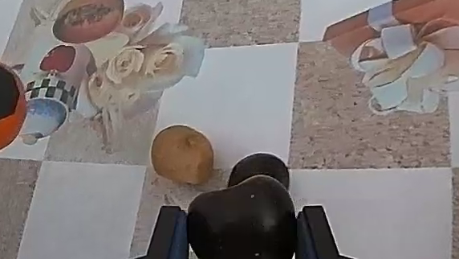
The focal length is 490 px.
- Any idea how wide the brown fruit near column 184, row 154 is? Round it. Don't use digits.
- Three centimetres
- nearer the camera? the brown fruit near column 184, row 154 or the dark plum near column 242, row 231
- The dark plum
